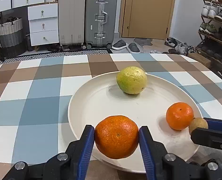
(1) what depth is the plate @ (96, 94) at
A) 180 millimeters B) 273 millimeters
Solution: B)
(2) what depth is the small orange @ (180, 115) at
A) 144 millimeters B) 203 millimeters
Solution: B)
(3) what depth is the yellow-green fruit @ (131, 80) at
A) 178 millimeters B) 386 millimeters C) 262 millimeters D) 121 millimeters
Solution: C)
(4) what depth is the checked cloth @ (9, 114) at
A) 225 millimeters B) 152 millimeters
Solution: A)
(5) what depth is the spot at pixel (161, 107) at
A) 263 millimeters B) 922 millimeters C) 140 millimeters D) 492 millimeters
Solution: A)
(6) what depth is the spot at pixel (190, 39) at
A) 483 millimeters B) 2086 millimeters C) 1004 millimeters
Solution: B)
